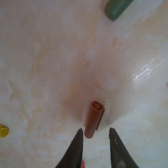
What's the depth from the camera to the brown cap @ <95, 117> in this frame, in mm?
89 mm
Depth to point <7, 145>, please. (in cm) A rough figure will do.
17 cm
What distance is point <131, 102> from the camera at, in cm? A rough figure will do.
8 cm
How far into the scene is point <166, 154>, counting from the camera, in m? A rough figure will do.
0.11 m
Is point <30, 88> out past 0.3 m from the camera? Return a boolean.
false
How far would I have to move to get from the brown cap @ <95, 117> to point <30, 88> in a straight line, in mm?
70 mm
